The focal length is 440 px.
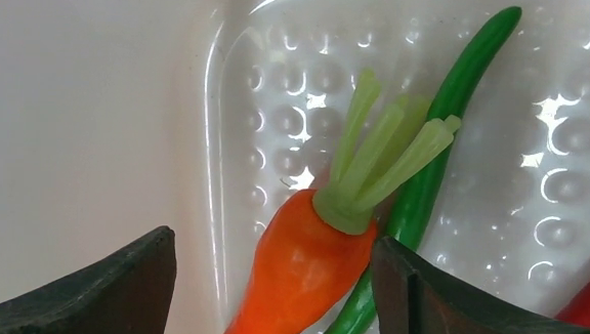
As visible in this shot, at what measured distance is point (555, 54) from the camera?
14.8 cm

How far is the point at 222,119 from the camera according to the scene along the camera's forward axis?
8.15 inches

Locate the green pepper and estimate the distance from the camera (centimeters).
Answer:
(417,198), 16.5 centimeters

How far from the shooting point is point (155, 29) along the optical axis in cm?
20.9

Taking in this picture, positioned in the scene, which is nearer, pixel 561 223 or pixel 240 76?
pixel 561 223

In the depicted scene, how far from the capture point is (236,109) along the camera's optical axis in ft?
0.67

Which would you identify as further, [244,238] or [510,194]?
[244,238]

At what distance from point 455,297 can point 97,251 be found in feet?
0.77

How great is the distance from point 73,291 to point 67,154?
0.617ft

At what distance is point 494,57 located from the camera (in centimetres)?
15.6

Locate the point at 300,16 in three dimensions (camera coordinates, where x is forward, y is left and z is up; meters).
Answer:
(0.181, -0.002, 0.061)

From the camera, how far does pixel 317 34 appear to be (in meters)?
0.18

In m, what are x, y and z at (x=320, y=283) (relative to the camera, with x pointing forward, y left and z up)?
(0.162, -0.009, -0.043)

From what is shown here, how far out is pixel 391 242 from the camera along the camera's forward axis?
0.415 ft

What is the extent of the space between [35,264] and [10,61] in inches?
5.31

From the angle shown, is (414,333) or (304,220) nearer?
(414,333)

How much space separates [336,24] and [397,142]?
0.175 feet

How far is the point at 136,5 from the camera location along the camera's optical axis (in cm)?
20.9
